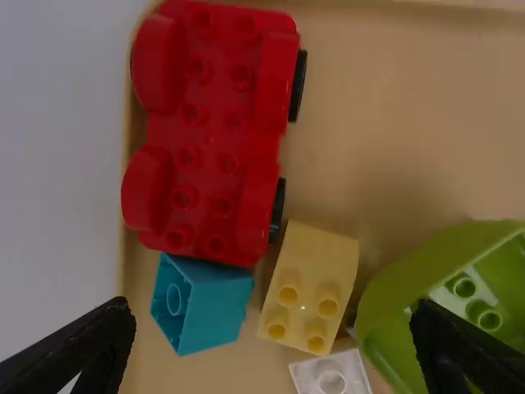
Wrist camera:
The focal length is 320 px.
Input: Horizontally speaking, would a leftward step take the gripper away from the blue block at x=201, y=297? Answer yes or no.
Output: No.
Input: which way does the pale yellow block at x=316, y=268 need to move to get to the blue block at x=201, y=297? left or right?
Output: Left.
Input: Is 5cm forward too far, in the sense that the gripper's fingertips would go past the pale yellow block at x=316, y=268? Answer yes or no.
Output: Yes.
